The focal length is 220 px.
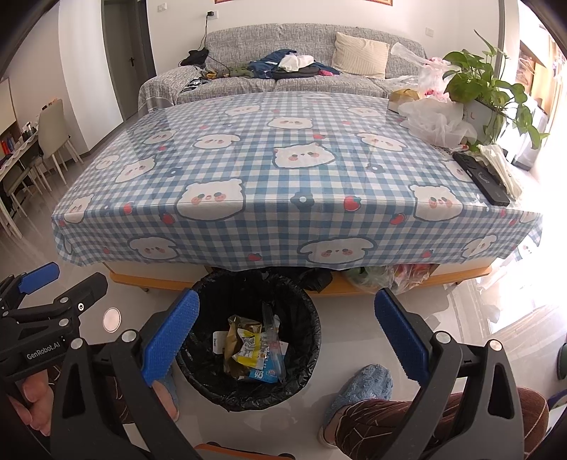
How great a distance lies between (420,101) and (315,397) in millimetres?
886

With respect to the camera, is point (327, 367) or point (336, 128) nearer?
point (336, 128)

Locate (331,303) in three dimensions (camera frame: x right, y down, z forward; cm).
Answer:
(14.0, 24.2, 68.4)

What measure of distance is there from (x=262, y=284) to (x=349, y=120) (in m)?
0.431

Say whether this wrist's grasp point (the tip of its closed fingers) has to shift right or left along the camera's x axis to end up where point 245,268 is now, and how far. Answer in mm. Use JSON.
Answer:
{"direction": "left", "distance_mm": 82}

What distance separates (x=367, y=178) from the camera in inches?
12.09

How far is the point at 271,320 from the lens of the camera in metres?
0.480

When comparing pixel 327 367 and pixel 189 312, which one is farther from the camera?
pixel 327 367

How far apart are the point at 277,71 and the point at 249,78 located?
183mm

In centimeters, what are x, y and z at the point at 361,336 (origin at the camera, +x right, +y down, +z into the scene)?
(22.9, 33.3, 60.2)

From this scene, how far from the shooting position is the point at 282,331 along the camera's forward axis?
48.8 cm

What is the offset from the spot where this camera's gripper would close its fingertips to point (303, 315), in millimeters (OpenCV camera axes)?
(27, 129, 271)

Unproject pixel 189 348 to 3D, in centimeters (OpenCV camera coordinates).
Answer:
(-19.6, 23.1, 35.1)

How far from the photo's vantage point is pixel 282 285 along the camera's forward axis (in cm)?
42.1

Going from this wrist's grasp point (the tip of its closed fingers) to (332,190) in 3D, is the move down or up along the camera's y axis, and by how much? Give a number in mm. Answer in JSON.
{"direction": "up", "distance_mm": 90}

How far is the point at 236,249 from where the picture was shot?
346 millimetres

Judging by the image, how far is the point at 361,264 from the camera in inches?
15.34

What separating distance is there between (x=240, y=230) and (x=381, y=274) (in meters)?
0.313

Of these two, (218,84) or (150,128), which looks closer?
(150,128)

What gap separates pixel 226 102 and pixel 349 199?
22.44 inches

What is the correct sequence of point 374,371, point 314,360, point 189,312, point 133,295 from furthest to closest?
point 133,295 → point 374,371 → point 314,360 → point 189,312

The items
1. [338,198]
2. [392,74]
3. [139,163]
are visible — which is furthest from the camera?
[392,74]

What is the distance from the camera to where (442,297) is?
730mm

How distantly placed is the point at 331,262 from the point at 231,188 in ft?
0.693

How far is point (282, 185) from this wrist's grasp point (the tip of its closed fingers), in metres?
0.194

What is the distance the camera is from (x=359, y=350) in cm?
57.2

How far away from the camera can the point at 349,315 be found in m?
0.653
